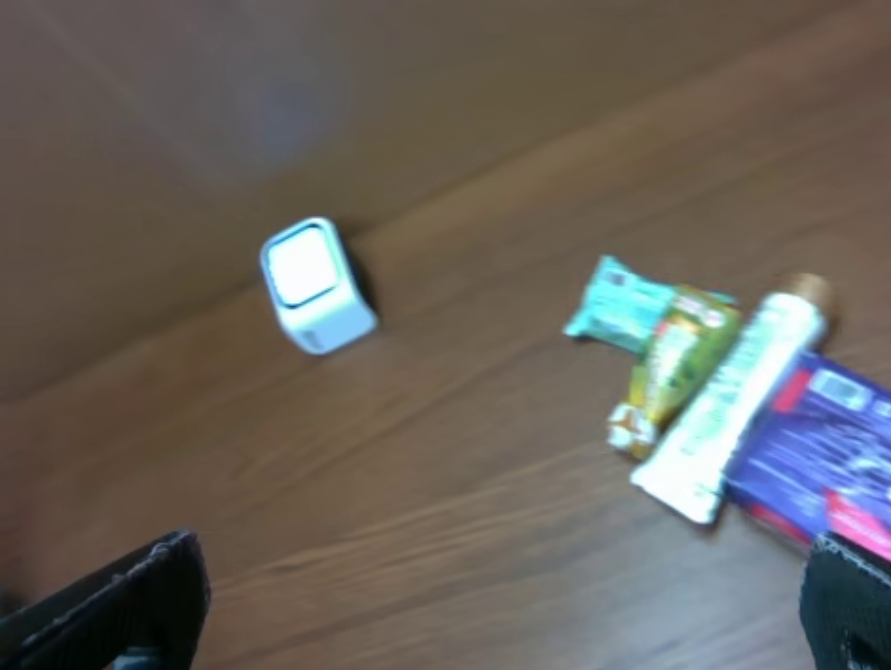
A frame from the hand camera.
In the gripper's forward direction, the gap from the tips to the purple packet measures 0.251 meters.
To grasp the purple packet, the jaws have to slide right.
